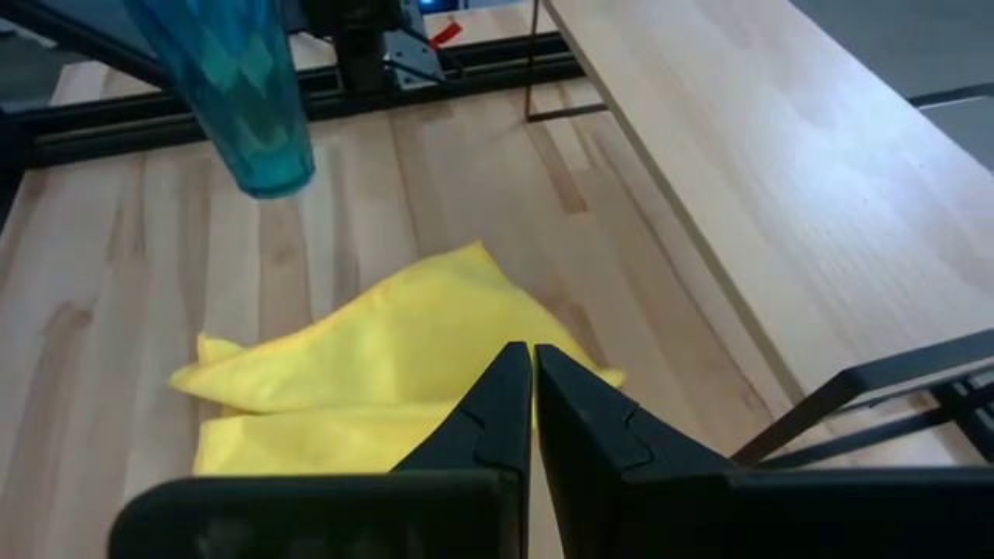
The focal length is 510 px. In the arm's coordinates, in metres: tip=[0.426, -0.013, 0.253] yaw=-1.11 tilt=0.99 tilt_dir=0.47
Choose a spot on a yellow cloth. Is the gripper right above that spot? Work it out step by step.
Yellow cloth: at (367, 367)
Spot straight below the gripper: (519, 551)
Offset right in the image ≈ -0.112 m
Offset up in the image ≈ 0.120 m
Image right, in the arm's axes = (cos(yaw), sin(yaw)) = (cos(-1.11), sin(-1.11)) = (0.445, -0.896)
Image up, in the arm's axes = (-sin(yaw), cos(yaw)) = (0.896, 0.445)
Move = offset right * image right + offset up * image up = -0.112 * (0.445, -0.896) + 0.120 * (0.896, 0.445) = (0.058, 0.154) m
Goal = tip + move = (0.426, -0.013) + (0.058, 0.154) = (0.484, 0.141) m
Distance to move = sqrt(0.058^2 + 0.154^2) = 0.165 m
Lined up (within 0.02 m)? 0.165 >= 0.02, so no
